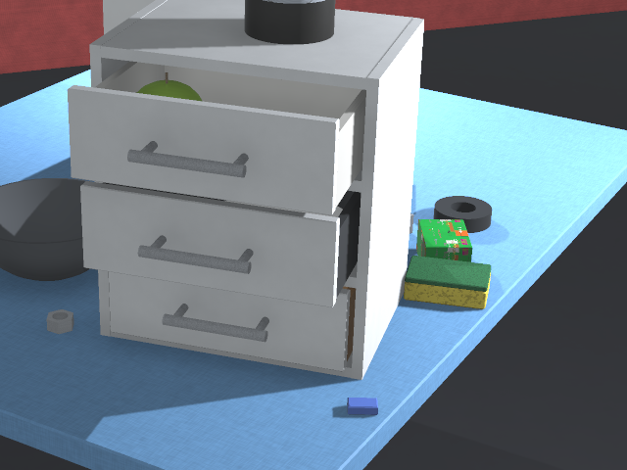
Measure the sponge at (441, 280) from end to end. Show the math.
Real span ≈ 9.0 cm
Endpoints: (406, 276), (488, 287)
Span in pixels = sqrt((488 - 406)^2 + (287 - 276)^2) = 83 px
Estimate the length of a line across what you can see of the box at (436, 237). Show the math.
Real span ≈ 6.2 cm
Endpoints: (417, 236), (470, 241)
Span in pixels = sqrt((470 - 417)^2 + (241 - 236)^2) = 53 px
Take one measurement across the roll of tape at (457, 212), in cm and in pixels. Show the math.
Real span ≈ 7.0 cm
Endpoints: (434, 208), (490, 218)
Span in pixels = sqrt((490 - 434)^2 + (218 - 208)^2) = 57 px
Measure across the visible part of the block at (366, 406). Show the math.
Real span ≈ 2.9 cm
Endpoints: (347, 406), (377, 406)
Span in pixels = 377 - 347 = 30 px
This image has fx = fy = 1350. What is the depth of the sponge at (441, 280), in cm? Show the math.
Distance from the camera = focal length * real span / span in pixels = 1350 * 9.0 / 83 = 146.4 cm
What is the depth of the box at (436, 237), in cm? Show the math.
Distance from the camera = focal length * real span / span in pixels = 1350 * 6.2 / 53 = 157.9 cm
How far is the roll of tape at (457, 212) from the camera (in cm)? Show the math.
Distance from the camera = focal length * real span / span in pixels = 1350 * 7.0 / 57 = 165.8 cm
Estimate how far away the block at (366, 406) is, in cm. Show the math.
Distance from the camera = focal length * real span / span in pixels = 1350 * 2.9 / 30 = 130.5 cm
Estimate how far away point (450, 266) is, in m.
1.502
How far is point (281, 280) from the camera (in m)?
1.231
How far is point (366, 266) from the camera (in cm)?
127.9
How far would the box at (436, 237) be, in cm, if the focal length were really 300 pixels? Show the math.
Distance from the camera = focal length * real span / span in pixels = 300 * 6.2 / 53 = 35.1 cm
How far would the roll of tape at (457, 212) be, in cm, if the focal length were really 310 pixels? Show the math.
Distance from the camera = focal length * real span / span in pixels = 310 * 7.0 / 57 = 38.1 cm
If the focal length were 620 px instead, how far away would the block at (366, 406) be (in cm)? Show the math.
Distance from the camera = focal length * real span / span in pixels = 620 * 2.9 / 30 = 59.9 cm
